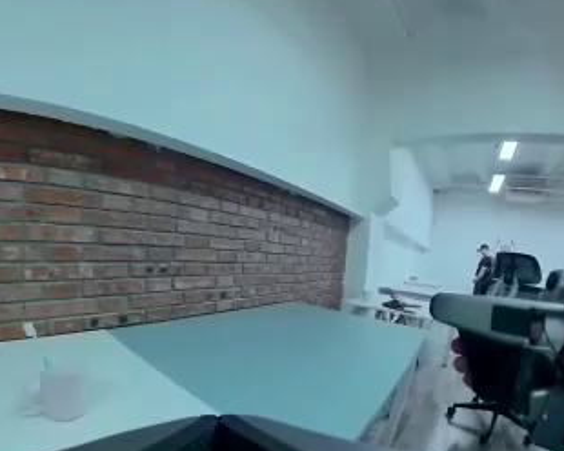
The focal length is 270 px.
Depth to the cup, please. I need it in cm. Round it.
27 centimetres
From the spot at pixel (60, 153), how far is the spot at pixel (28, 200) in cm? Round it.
17 centimetres
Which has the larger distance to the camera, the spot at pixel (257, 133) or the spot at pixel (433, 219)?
the spot at pixel (433, 219)
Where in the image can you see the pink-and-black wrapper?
This image doesn't seem to have a pink-and-black wrapper in it.
